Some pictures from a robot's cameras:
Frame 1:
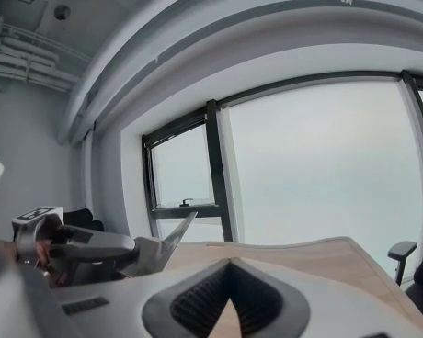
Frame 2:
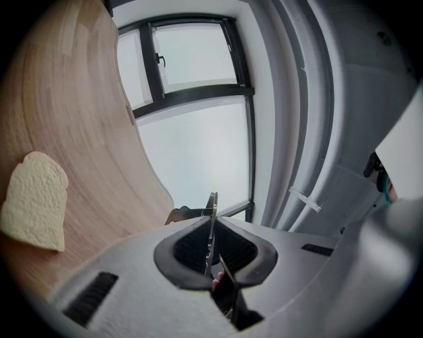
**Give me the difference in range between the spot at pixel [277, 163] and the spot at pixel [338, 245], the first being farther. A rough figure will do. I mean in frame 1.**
0.54 m

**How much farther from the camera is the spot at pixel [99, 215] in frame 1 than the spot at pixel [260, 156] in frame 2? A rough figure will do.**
0.41 m

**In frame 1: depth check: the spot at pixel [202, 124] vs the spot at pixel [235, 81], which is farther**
The spot at pixel [202, 124]

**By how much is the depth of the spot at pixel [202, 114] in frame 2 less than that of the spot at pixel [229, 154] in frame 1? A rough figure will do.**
0.23 m

